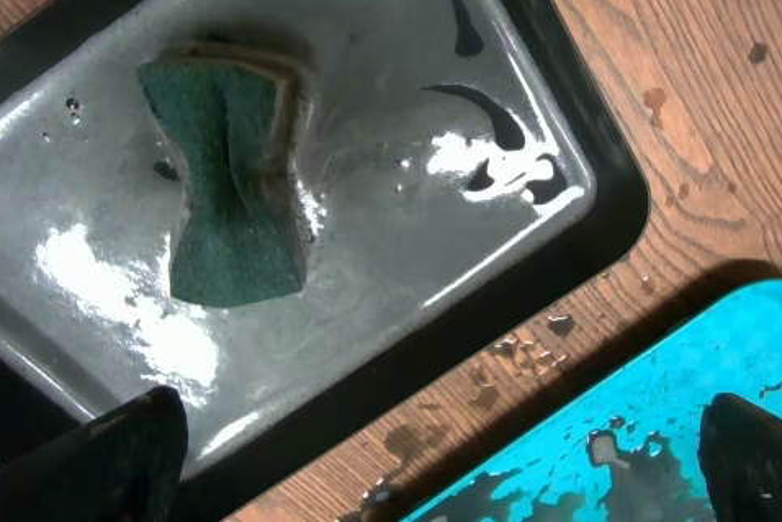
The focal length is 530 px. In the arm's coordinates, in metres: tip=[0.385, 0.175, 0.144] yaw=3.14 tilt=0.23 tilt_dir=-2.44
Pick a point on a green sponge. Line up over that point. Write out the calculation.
Green sponge: pixel (218, 99)
Spot straight below the gripper: (383, 206)
Gap right in the image ≈ -0.056 m
Gap up in the image ≈ 0.048 m
Image right, in the arm's axes = (cos(yaw), sin(yaw)) = (cos(3.14), sin(3.14)) = (-1.000, 0.002)
Image up, in the arm's axes = (-sin(yaw), cos(yaw)) = (-0.002, -1.000)
Move = gap right × image right + gap up × image up = -0.056 × (-1.000, 0.002) + 0.048 × (-0.002, -1.000) = (0.056, -0.048) m
Target = tip + move = (0.385, 0.175) + (0.056, -0.048) = (0.441, 0.127) m
Length of the move = √(0.056² + (-0.048)²) = 0.074 m
Already lined up (within 0.02 m)? 0.074 ≥ 0.02, so no
